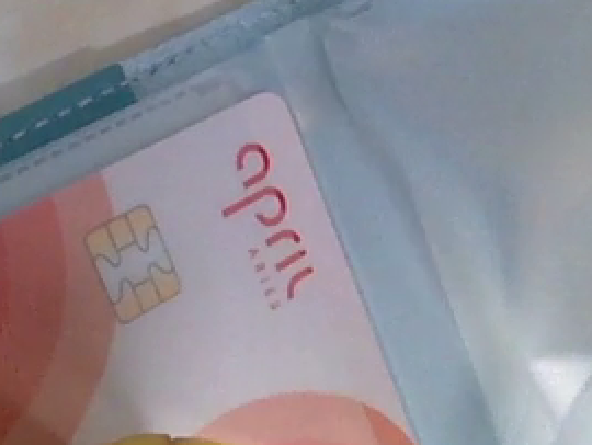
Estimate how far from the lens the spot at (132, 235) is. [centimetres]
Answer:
9.7
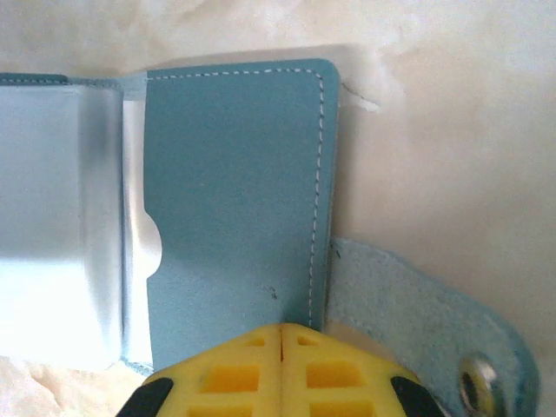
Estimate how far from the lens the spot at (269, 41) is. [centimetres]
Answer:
9.0
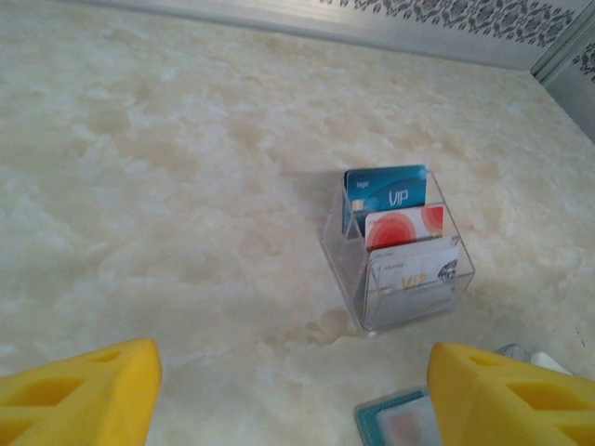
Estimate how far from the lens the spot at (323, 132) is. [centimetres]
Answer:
42.7
